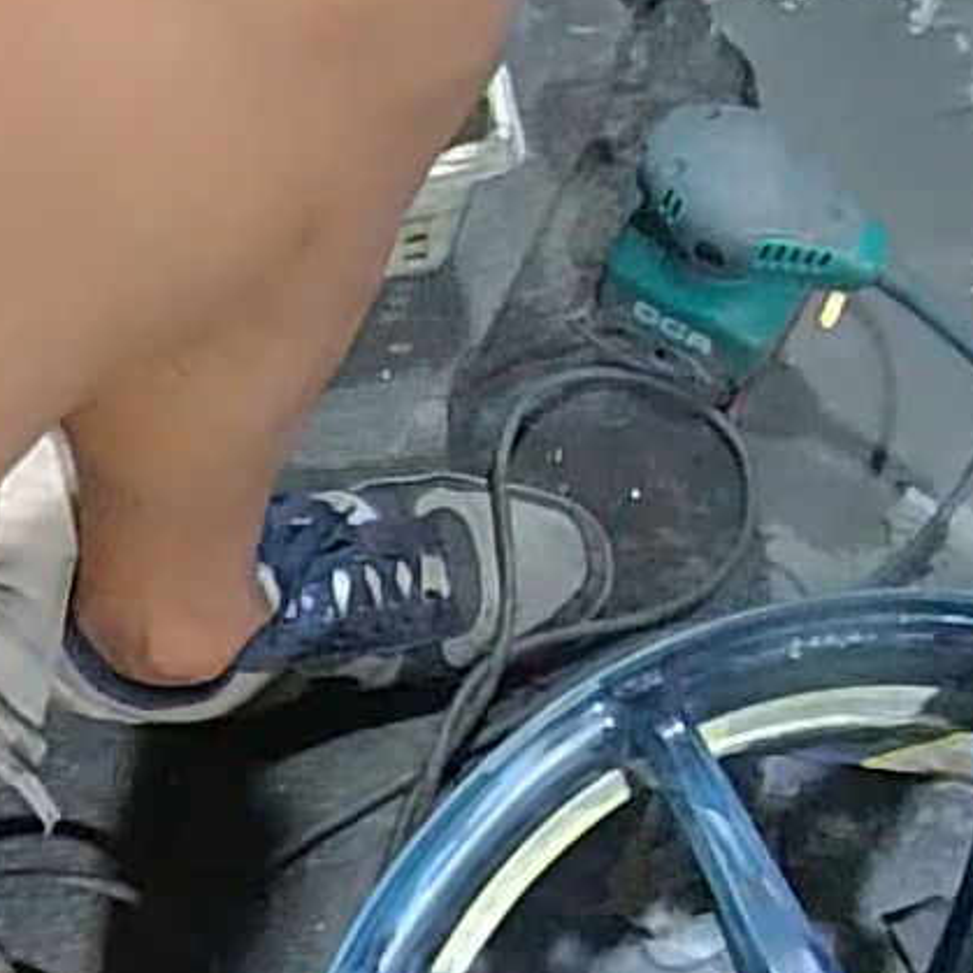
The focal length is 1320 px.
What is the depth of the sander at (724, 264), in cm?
63.9
